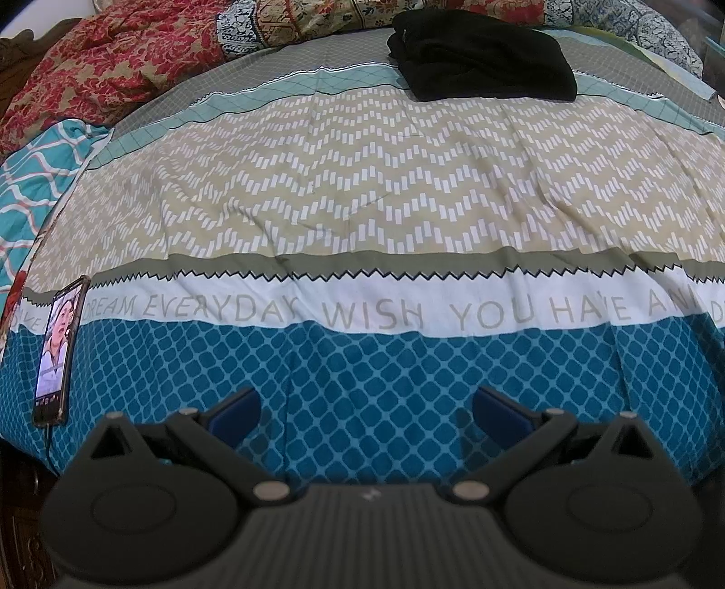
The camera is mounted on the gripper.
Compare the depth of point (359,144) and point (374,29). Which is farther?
point (374,29)
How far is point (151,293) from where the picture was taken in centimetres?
23.1
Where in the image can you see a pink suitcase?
No pink suitcase in view.
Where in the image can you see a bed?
(363,190)
